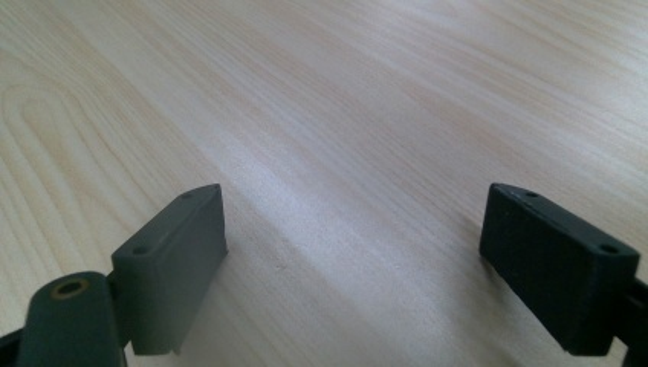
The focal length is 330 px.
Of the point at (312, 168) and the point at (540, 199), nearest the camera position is the point at (540, 199).
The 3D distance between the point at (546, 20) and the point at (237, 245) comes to seventeen centimetres.
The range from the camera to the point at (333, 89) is fourteen centimetres.
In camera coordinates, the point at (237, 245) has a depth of ten centimetres.
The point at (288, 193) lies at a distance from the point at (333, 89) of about five centimetres.
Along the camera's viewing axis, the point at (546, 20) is fifteen centimetres out.
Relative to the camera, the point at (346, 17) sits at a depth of sixteen centimetres.
